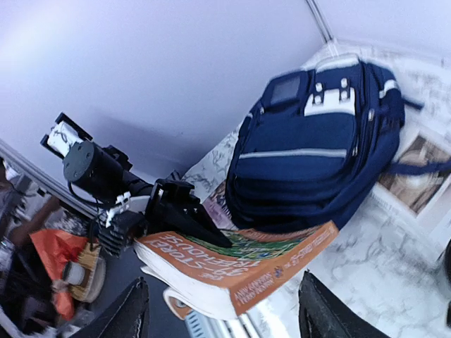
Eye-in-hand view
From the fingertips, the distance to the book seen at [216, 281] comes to 5.6 cm.
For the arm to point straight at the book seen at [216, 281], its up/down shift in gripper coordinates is 4.2 cm down.
